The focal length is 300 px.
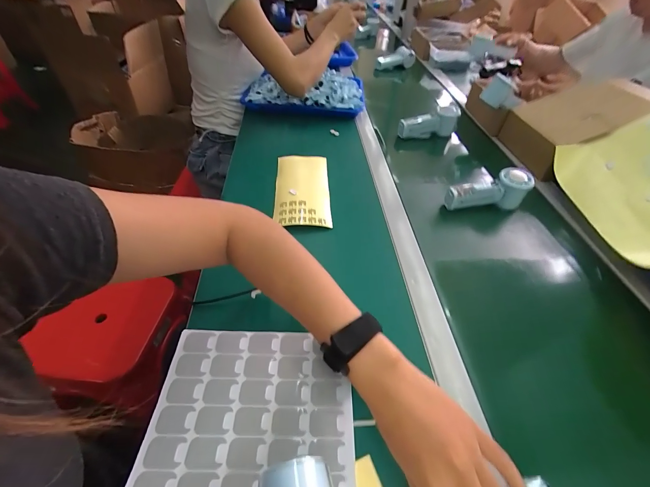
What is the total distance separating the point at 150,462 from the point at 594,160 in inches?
31.20

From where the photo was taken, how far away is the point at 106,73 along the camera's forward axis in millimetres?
1272

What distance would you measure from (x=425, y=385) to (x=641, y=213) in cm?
51.2

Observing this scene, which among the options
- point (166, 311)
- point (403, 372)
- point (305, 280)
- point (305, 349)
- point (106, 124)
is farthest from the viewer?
point (106, 124)

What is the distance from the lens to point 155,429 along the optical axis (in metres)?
0.286

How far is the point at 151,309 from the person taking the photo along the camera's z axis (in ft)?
2.415

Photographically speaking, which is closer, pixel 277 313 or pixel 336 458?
pixel 336 458

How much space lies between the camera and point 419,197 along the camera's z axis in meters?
0.612

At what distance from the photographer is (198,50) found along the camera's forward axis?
2.350 ft

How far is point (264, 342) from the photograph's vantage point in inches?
13.80

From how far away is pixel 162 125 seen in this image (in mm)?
1287

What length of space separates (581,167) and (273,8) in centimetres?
167.8

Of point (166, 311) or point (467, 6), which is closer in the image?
point (166, 311)

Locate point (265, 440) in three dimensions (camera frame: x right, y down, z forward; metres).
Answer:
(-0.056, 0.187, 0.284)

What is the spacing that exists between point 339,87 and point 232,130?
12.62 inches

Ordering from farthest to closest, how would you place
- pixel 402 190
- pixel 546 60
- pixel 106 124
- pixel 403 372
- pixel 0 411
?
1. pixel 106 124
2. pixel 546 60
3. pixel 402 190
4. pixel 403 372
5. pixel 0 411

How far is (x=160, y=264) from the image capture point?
27.5cm

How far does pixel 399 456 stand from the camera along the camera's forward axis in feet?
0.774

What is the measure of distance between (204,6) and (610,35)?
127.1 centimetres

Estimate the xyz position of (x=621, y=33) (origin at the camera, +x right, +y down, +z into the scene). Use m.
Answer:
(0.953, -0.676, 0.959)

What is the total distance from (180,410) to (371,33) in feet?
5.489

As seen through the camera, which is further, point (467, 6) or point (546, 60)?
point (467, 6)

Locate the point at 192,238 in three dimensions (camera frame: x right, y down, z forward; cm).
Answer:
(-12.5, -0.5, 28.2)
